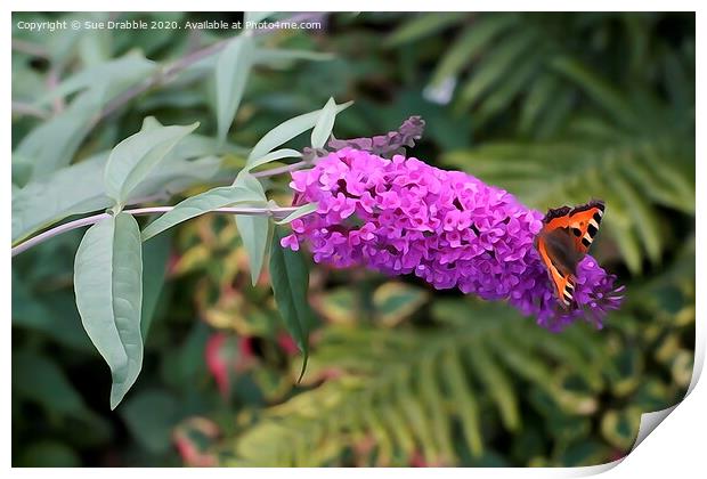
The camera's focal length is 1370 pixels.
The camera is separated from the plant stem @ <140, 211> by 22.3 inches.
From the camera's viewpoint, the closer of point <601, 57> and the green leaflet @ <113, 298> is the green leaflet @ <113, 298>.
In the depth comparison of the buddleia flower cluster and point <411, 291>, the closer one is the buddleia flower cluster.
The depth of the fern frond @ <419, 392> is 39.8 inches.
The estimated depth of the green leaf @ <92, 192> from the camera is 24.4 inches.
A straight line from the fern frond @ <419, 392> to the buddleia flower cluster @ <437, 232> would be 18.9 inches long.
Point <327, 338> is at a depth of 41.1 inches.
